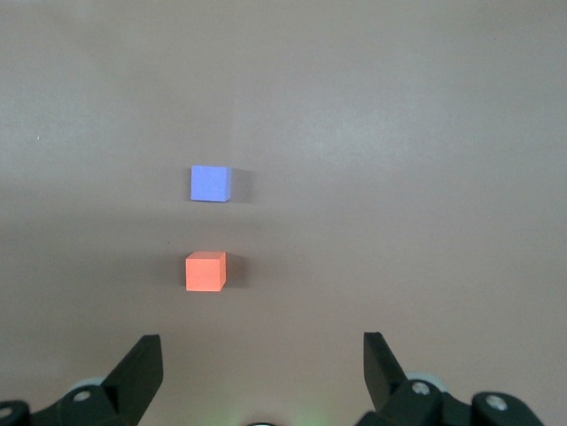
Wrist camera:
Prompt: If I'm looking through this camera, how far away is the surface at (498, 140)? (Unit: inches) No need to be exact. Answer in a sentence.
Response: That's 25 inches.

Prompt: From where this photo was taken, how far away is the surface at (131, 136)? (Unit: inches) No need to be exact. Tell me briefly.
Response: Close to 26 inches.

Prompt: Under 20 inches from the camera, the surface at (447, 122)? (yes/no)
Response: no

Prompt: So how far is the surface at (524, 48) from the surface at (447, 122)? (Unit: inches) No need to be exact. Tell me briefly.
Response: Estimated: 7 inches.

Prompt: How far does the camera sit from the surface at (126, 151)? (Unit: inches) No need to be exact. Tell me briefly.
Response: 26 inches.

